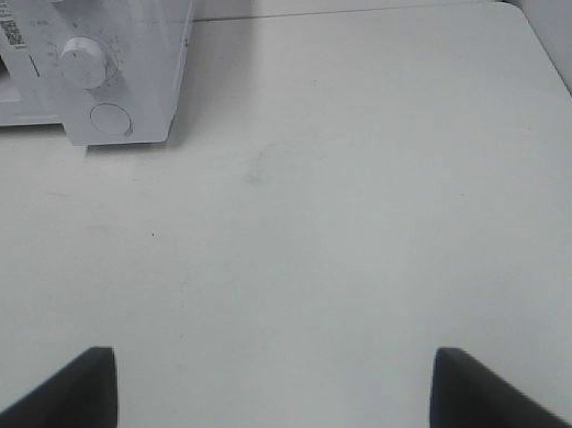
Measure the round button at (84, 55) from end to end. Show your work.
Real span: about 3.9 cm
Edges: (84, 37), (84, 88)
Span in pixels = 88 - 37 = 51 px
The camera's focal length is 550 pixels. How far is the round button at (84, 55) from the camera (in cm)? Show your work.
Distance from the camera = focal length * real span / span in pixels = 550 * 3.9 / 51 = 42.1 cm
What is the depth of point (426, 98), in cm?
56.0
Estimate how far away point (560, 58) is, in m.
0.58
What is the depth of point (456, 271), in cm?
41.9
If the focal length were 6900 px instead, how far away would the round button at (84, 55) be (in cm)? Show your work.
Distance from the camera = focal length * real span / span in pixels = 6900 * 3.9 / 51 = 527.6 cm
